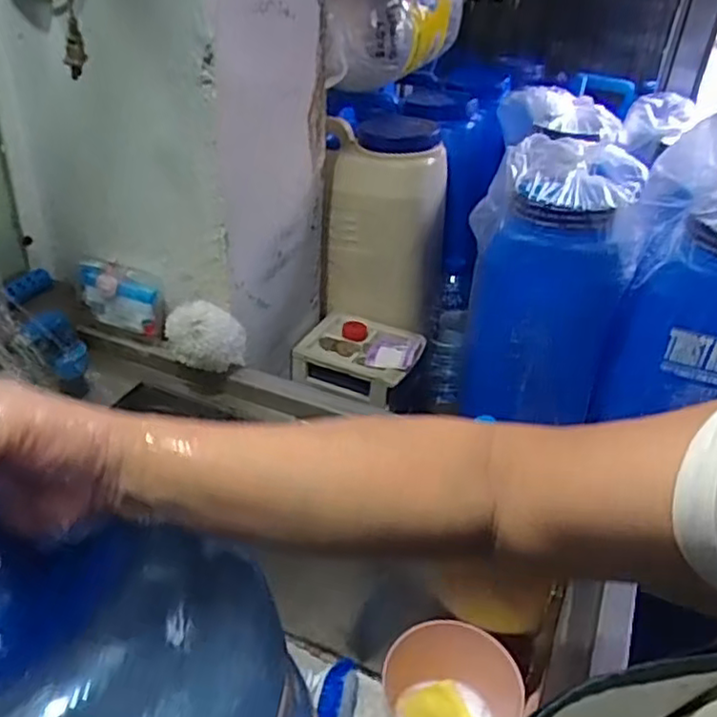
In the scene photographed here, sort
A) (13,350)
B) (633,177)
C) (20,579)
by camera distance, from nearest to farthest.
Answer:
(20,579), (13,350), (633,177)

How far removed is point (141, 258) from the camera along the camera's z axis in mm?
768

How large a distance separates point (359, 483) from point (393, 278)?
68.6cm

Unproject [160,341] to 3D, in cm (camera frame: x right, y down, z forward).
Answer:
(-23.2, -2.0, 78.9)

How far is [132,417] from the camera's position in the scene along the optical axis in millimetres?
350

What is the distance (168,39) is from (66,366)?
342mm

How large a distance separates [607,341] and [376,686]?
0.534 metres

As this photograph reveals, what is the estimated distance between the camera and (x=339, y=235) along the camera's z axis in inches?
39.03

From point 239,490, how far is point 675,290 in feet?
1.982

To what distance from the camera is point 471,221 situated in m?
0.923

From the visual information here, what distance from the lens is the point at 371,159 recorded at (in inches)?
37.69

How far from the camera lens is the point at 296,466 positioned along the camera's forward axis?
1.146 ft

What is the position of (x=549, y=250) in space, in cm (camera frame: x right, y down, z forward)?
(21.6, -12.2, 76.0)

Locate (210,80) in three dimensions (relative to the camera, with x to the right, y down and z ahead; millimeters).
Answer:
(-140, -263, 637)

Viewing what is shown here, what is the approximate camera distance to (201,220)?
27.97 inches

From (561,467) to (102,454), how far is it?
227 mm

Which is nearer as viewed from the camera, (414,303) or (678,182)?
(678,182)

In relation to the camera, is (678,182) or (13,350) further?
(678,182)

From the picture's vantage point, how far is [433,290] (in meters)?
1.029

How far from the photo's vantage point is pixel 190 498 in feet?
1.119

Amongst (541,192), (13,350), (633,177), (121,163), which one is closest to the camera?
(13,350)

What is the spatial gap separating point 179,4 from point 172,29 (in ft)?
0.074

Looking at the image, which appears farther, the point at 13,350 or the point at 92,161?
the point at 92,161
